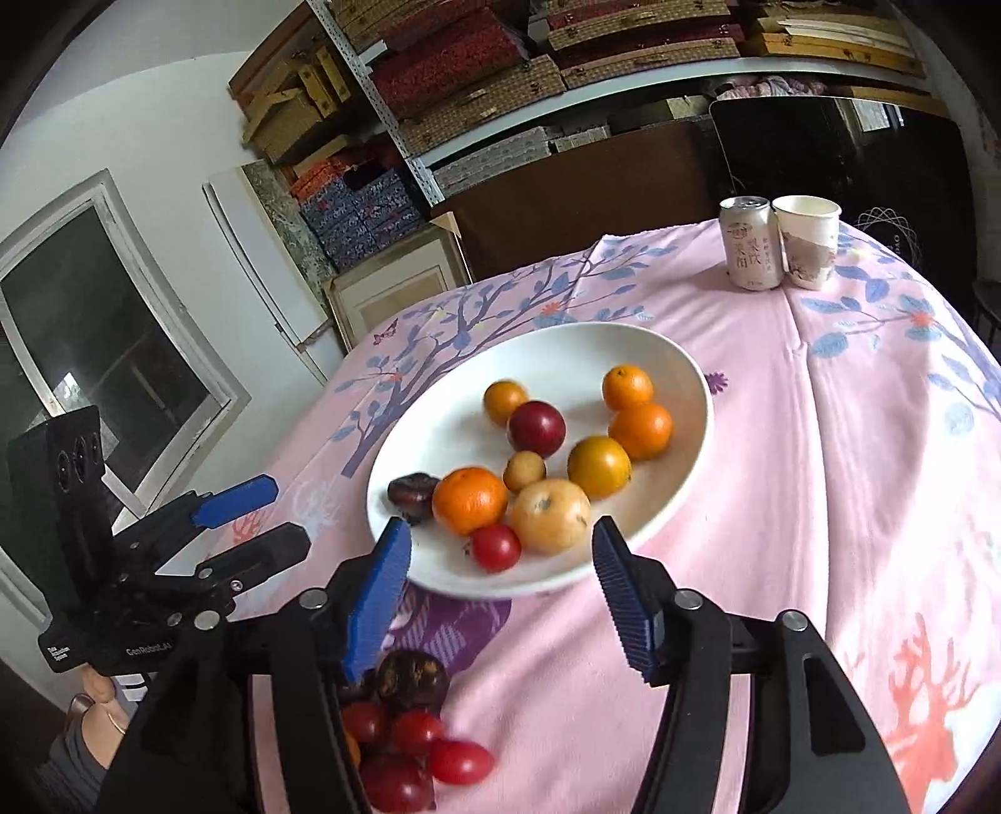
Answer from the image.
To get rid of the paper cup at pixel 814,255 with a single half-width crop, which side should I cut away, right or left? right
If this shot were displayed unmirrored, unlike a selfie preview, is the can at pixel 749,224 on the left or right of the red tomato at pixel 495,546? right
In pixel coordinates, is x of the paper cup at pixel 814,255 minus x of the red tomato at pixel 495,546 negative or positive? positive
